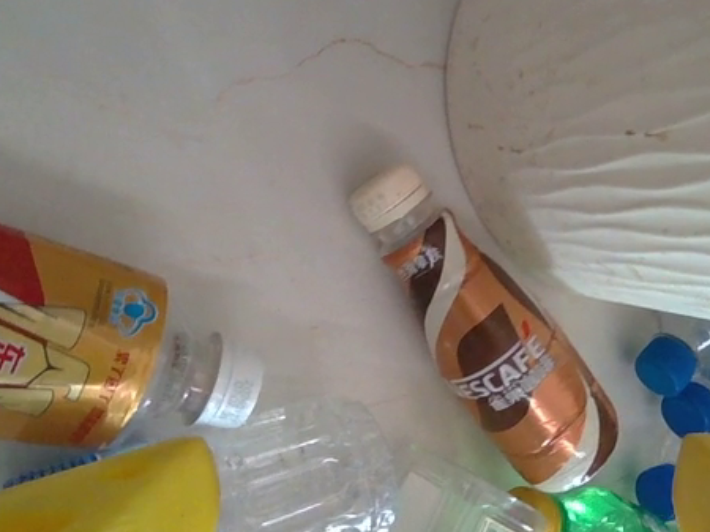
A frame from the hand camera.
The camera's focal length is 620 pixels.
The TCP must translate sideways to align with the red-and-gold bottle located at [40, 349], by 4 in to the left.
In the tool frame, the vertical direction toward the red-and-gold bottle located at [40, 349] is down.
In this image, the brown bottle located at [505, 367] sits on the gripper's right.
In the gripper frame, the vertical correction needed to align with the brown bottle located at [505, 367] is 4 in down.
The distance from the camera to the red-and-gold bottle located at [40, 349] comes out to 7 in.
